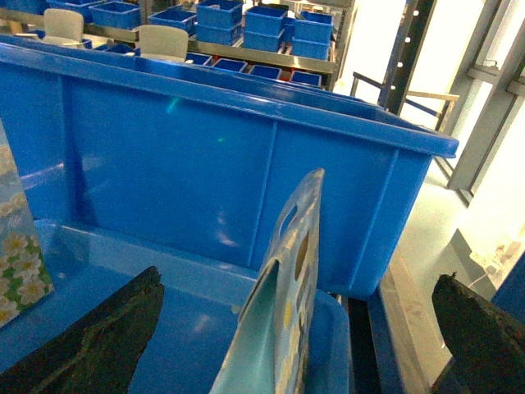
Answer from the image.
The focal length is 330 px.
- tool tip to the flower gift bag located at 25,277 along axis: 11.5 cm.
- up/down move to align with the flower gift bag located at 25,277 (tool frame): Down by 10.9 cm.
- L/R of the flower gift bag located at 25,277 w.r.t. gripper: Left.
